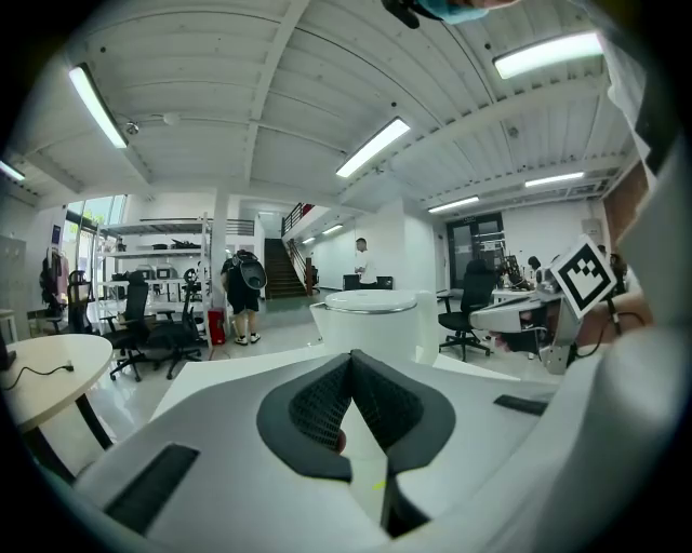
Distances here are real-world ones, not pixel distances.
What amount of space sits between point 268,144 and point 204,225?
1386mm

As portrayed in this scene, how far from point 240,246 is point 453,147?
21.057 ft

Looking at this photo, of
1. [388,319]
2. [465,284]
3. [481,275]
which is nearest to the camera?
[388,319]

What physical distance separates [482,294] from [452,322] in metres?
0.468

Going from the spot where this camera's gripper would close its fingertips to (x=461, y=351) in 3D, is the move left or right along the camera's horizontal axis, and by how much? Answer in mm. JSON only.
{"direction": "right", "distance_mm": 1324}

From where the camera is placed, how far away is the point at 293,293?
4494mm

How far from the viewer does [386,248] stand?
148.47 inches

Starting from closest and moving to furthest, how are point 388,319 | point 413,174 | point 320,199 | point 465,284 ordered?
point 388,319 → point 465,284 → point 413,174 → point 320,199

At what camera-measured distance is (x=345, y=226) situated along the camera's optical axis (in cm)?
480.7

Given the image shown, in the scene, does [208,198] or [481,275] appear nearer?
[481,275]

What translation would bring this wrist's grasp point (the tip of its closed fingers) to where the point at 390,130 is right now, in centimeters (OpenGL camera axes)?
(40.1, 142.3, -107.2)

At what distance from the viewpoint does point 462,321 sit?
5.010 ft

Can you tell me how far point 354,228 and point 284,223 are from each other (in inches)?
96.20

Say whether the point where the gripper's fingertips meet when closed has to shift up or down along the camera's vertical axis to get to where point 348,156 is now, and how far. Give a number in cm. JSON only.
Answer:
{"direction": "up", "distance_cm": 179.5}

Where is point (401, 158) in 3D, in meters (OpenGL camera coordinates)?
(0.772, 1.679, -1.934)

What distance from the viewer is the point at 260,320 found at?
3.022 meters

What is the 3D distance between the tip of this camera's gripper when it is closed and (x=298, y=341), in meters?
2.392

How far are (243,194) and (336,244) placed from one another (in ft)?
10.444

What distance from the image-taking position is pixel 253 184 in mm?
2406

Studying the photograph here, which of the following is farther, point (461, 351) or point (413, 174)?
point (413, 174)

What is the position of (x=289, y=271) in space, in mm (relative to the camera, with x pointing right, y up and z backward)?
(-1685, 153, -4600)

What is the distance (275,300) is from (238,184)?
2.877 m

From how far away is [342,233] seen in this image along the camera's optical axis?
4.933 meters

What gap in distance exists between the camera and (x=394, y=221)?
351.4 cm

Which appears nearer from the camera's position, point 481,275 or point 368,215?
point 481,275

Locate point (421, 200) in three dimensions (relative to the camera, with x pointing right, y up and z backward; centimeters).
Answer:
(175.1, 181.3, -344.3)

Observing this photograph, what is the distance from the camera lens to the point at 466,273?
1.782 metres
